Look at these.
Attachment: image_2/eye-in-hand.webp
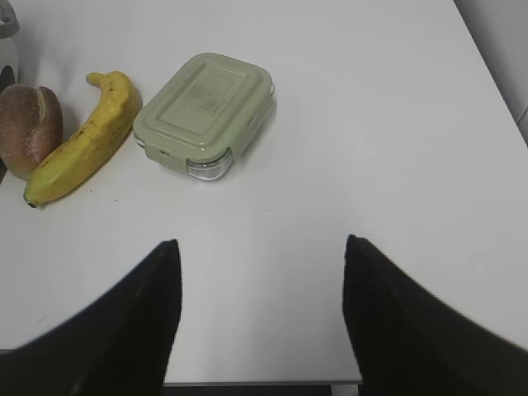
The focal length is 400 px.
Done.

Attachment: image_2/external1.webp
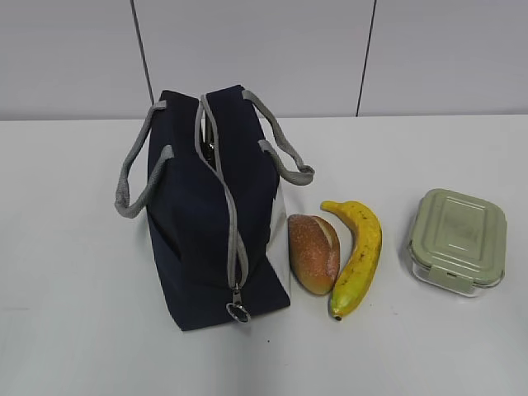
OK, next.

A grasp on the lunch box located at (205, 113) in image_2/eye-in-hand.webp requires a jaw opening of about 11cm.
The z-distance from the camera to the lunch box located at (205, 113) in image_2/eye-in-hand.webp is 40cm.
